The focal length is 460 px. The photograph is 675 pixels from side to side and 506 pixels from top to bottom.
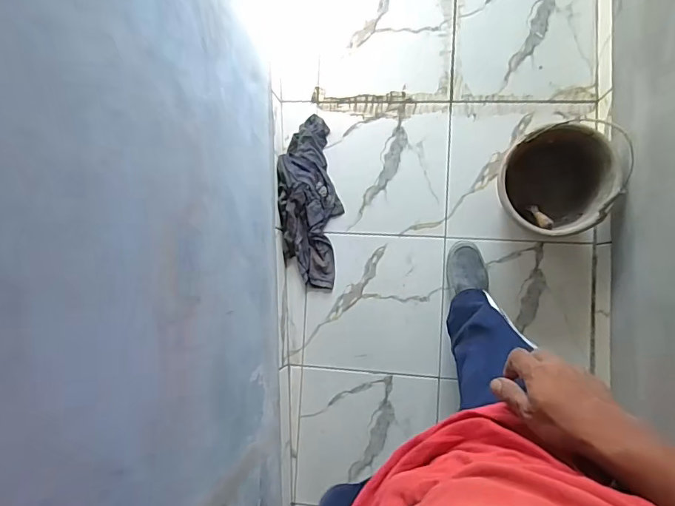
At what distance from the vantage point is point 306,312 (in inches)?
54.13

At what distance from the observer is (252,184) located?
109.3 cm

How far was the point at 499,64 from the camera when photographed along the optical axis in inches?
52.34

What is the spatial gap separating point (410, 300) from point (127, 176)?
0.913 meters

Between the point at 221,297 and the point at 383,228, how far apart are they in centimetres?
61.0

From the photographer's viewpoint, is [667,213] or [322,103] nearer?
[667,213]

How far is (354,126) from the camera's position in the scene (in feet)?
4.510

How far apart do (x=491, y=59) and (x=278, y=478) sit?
133.4 centimetres

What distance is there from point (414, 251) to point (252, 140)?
55.7 centimetres

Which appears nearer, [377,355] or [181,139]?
[181,139]

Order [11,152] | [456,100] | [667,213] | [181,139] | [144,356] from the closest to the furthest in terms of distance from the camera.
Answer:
[11,152] < [144,356] < [181,139] < [667,213] < [456,100]

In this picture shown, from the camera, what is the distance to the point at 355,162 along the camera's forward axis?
1.367m

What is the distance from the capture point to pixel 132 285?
59.7 cm

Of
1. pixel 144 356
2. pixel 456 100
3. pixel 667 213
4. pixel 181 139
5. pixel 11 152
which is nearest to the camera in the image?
pixel 11 152

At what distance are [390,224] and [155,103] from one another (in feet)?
2.658

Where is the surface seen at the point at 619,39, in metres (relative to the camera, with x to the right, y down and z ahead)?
(0.709, -0.536, 1.144)

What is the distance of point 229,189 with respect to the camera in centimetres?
94.9

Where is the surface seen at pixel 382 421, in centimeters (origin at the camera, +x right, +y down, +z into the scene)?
(13.0, 49.0, 132.6)

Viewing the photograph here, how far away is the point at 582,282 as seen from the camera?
1268 mm

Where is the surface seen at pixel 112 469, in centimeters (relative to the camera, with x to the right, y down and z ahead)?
(-27.5, 26.5, 55.6)

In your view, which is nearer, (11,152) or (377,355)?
(11,152)

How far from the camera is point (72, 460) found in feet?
1.629

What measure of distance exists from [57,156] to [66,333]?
190 millimetres
